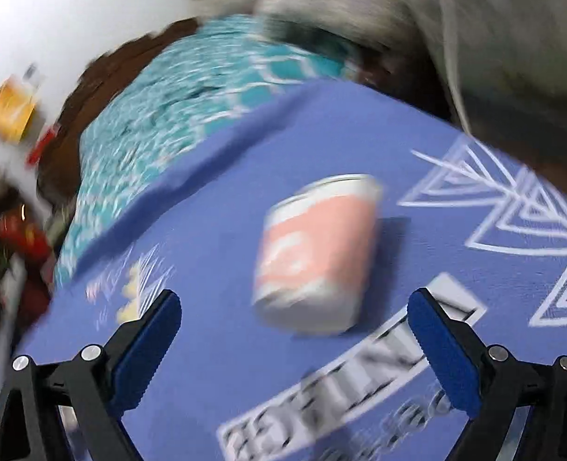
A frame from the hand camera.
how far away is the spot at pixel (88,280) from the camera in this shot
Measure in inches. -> 18.9 inches
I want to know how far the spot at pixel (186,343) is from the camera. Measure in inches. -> 9.6 inches
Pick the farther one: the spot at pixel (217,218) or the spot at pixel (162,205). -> the spot at pixel (162,205)
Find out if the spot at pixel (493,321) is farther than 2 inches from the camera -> yes
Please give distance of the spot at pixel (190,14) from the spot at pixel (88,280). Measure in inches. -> 85.2 inches
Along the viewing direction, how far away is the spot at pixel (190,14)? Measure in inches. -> 66.4 inches
